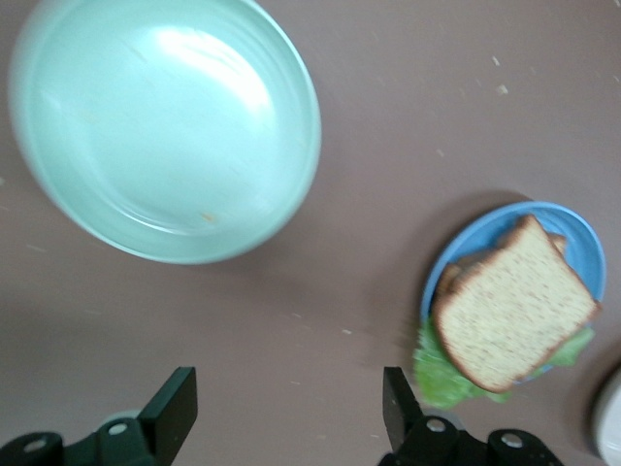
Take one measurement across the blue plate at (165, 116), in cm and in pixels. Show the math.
True size ≈ 21.9 cm
Opposite edges: (15, 131), (320, 131)
Size in the image = 320 − 15 = 305 px
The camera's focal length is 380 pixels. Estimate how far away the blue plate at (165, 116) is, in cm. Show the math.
Depth = focal length × true size / size in the image = 380 × 21.9 / 305 = 27.3 cm
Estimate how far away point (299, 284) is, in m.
0.342
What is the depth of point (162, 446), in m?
0.120
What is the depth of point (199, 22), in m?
0.260
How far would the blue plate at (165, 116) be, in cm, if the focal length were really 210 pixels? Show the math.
Depth = focal length × true size / size in the image = 210 × 21.9 / 305 = 15.1 cm
